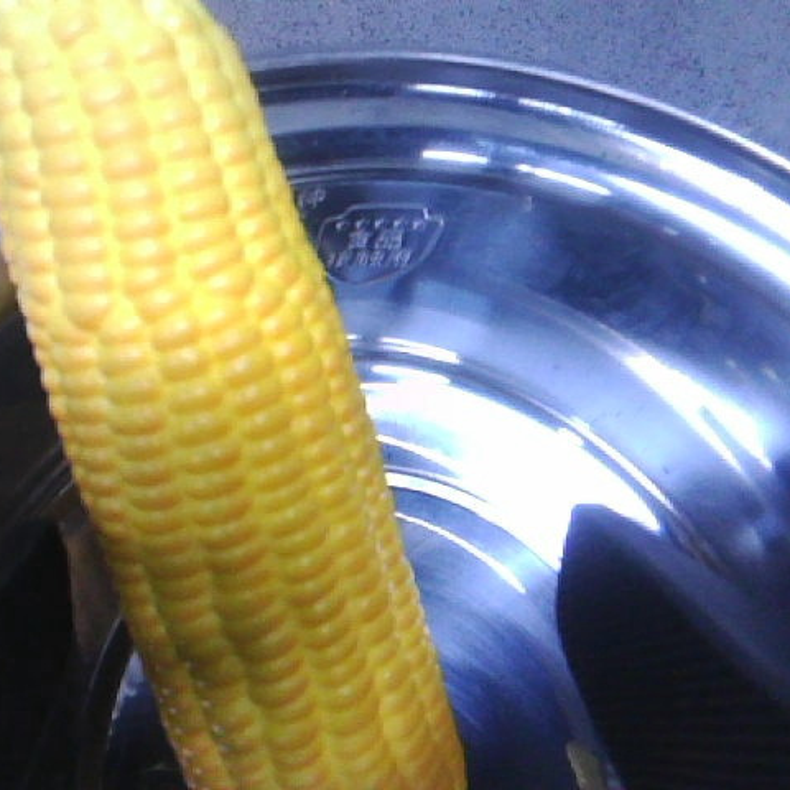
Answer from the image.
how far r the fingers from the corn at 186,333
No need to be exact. 0.04 m
